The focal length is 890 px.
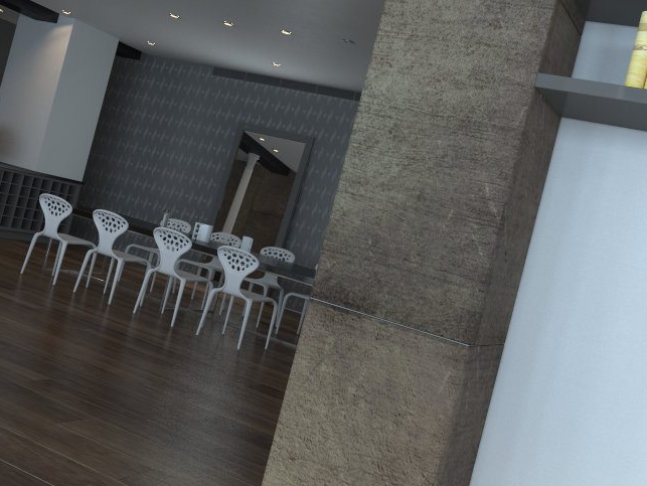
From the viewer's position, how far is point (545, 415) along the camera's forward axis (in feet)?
9.13

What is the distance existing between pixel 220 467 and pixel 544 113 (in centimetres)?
243

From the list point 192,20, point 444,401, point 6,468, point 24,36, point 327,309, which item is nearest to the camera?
point 444,401

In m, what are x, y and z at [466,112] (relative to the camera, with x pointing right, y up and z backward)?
(0.41, 0.37, -2.54)

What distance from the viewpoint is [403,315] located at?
2.57 meters

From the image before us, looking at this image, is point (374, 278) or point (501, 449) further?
point (501, 449)

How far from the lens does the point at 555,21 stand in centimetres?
251

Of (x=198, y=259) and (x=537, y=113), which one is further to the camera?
(x=198, y=259)

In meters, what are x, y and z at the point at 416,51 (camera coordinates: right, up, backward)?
(0.27, 0.57, -2.62)

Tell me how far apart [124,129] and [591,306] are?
443 inches

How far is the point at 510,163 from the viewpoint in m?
2.48

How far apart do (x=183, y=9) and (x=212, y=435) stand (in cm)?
556

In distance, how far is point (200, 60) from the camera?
1239cm

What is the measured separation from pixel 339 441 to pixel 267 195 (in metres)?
9.44

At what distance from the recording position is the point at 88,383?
512 centimetres

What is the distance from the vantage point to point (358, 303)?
2.63 metres

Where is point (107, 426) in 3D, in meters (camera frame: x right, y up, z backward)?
(-1.06, -0.90, -4.40)

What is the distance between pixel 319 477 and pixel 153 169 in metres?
10.7

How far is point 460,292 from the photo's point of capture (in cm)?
251

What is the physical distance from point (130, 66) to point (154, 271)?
608 centimetres

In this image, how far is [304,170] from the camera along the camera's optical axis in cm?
1177

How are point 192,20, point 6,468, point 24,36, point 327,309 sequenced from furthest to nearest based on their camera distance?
1. point 24,36
2. point 192,20
3. point 6,468
4. point 327,309

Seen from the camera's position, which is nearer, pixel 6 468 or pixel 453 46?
pixel 453 46
